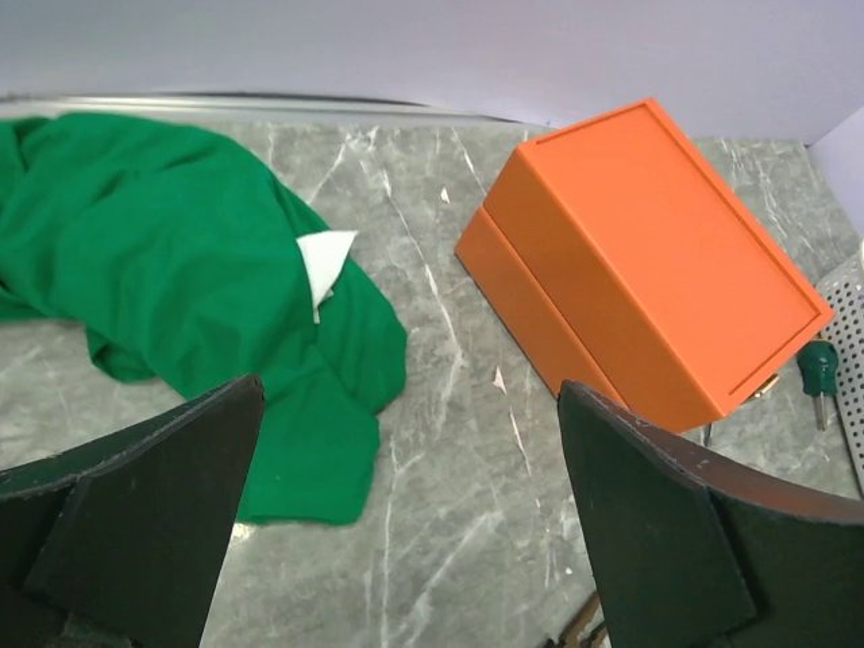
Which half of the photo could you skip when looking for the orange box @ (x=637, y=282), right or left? left
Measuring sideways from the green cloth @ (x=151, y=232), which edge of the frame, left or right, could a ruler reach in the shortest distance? left
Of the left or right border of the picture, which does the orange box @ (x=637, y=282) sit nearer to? right
